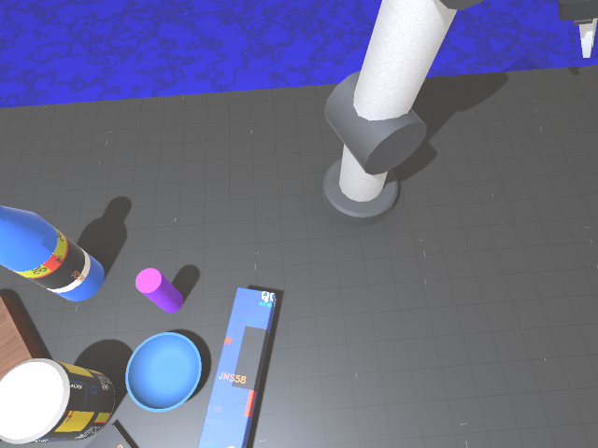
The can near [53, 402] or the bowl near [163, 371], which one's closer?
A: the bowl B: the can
B: the can
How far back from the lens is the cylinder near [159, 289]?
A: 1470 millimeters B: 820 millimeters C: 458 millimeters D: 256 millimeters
C: 458 millimeters
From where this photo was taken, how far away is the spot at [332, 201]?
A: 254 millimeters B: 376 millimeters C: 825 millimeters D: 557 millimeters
D: 557 millimeters
